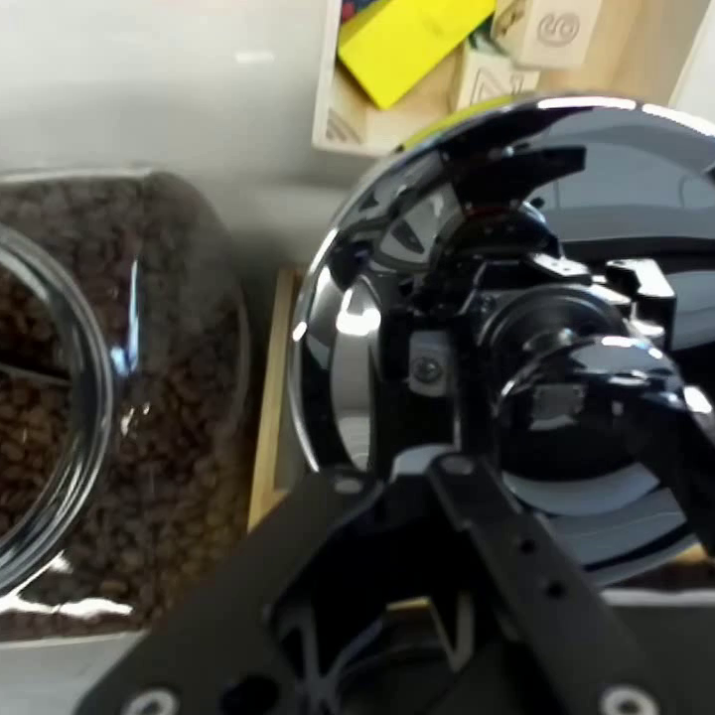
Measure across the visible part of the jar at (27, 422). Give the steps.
Actual size ≈ 17.3 cm
Edge pixels: (27, 173), (27, 639)
Apparent size = 639 − 173 = 466 px
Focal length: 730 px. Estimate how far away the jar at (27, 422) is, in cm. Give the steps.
Distance from the camera = focal length × actual size ÷ apparent size = 730 × 17.3 ÷ 466 = 27.1 cm
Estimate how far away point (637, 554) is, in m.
0.19
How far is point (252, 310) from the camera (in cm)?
38.7
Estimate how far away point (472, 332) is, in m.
0.16
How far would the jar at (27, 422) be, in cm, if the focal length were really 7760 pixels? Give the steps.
Distance from the camera = focal length × actual size ÷ apparent size = 7760 × 17.3 ÷ 466 = 288.1 cm
